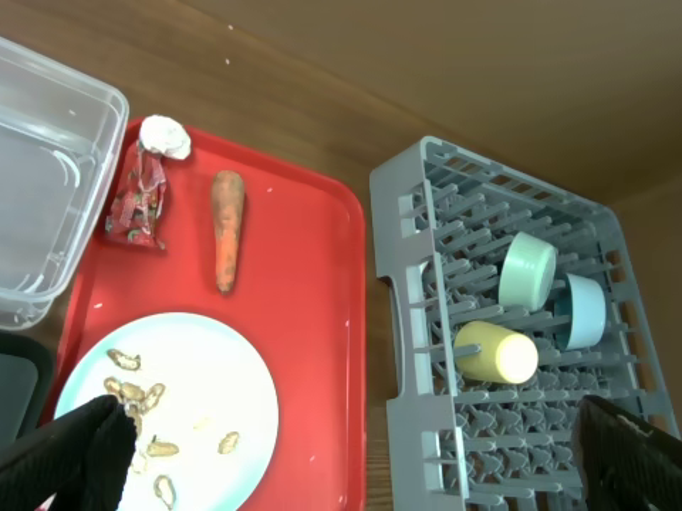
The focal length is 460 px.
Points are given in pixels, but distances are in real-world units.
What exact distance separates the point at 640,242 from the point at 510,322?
42.5 cm

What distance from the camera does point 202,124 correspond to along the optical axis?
53.3 centimetres

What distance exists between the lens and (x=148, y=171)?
45.4 cm

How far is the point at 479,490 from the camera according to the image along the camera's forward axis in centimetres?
52.5

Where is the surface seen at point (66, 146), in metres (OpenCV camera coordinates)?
(-0.258, -0.102, 0.436)

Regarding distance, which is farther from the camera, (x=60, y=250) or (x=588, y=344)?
(x=588, y=344)

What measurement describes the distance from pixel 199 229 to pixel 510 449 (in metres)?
0.468

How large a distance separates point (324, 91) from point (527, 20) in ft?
0.941

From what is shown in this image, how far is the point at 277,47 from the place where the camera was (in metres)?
0.635

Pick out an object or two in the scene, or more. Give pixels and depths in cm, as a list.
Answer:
- green cup (527, 270): 60.4 cm
- blue cup (584, 308): 62.9 cm
- yellow cup (498, 352): 51.3 cm

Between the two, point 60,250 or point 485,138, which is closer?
point 60,250

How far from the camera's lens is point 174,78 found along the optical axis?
532mm

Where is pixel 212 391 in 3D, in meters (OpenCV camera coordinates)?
(-0.118, 0.125, 0.427)

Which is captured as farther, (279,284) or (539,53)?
(539,53)

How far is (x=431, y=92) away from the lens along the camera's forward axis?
2.368 feet

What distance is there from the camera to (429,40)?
0.628m

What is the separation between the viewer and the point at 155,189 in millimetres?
449

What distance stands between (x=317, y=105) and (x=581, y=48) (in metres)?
0.382
